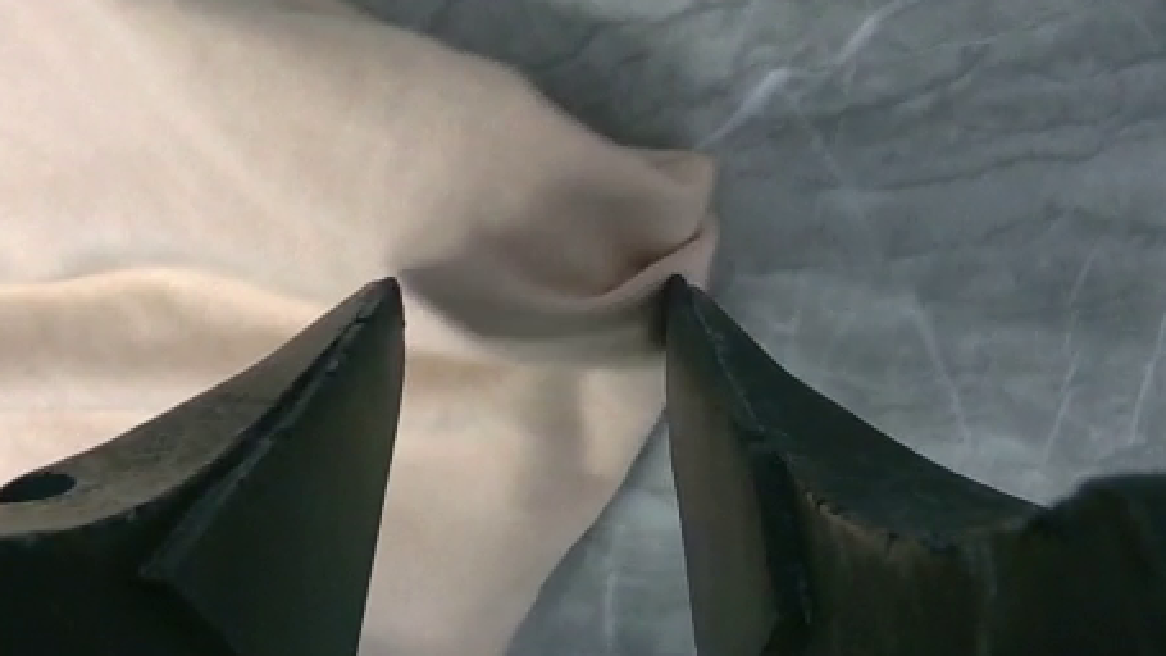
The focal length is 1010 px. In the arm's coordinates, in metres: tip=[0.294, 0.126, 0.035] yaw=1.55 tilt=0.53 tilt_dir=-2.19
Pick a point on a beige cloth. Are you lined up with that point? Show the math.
Beige cloth: pixel (65, 155)
Where the gripper would land: (575, 251)
Offset right in the image ≈ -0.102 m
Offset up in the image ≈ -0.002 m
Image right, in the arm's axes = (cos(yaw), sin(yaw)) = (cos(1.55), sin(1.55)) = (0.021, 1.000)
Image up, in the arm's axes = (-sin(yaw), cos(yaw)) = (-1.000, 0.021)
Move = offset right · image right + offset up · image up = -0.102 · (0.021, 1.000) + (-0.002) · (-1.000, 0.021) = (0.000, -0.102) m
New position = tip + move = (0.294, 0.126) + (0.000, -0.102) = (0.294, 0.024) m
Distance to move = √(0.000² + (-0.102)²) = 0.102 m
Lined up (within 0.02 m)? 0.102 ≥ 0.02, so no
